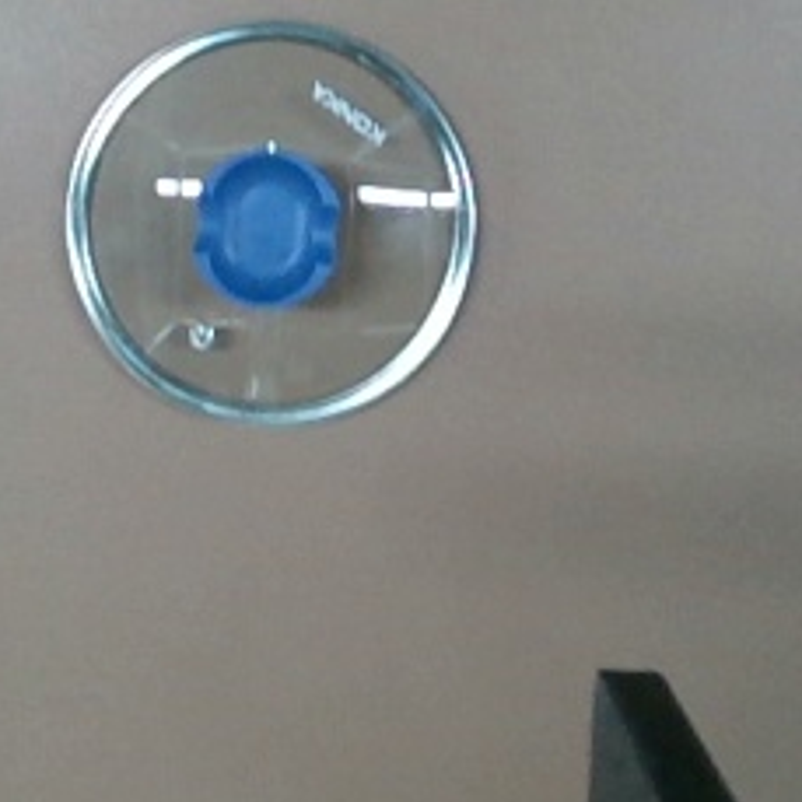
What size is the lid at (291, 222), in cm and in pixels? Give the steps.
Actual size ≈ 17.3 cm
Endpoints: (68, 222), (474, 222)
Size in the image = 474 - 68 = 406 px
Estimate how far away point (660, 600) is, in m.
0.585
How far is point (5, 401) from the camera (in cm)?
59.1
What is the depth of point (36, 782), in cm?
59.9
